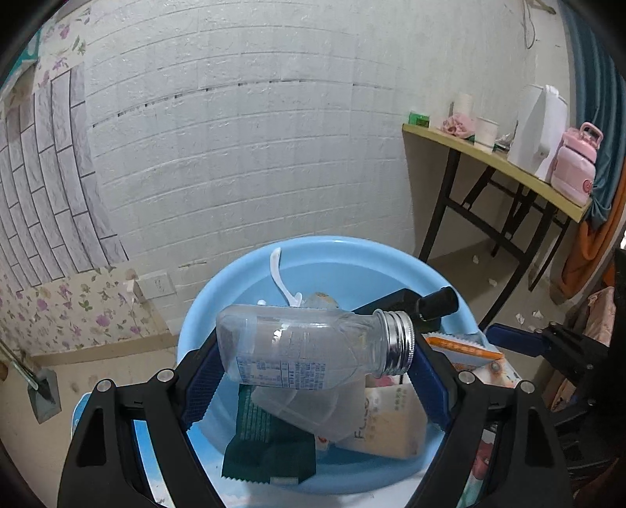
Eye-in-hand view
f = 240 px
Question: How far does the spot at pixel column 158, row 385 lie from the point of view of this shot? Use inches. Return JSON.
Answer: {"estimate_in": 2.4}

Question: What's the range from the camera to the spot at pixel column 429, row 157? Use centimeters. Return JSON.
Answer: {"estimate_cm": 75.2}

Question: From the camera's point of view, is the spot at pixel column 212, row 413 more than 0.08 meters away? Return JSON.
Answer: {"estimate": true}

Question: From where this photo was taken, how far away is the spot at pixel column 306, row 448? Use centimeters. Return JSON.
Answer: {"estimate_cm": 10.7}

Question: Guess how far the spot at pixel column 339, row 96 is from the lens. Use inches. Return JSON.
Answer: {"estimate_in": 20.6}

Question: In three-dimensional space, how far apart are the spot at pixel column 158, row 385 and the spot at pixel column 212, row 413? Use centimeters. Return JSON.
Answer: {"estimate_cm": 9.0}

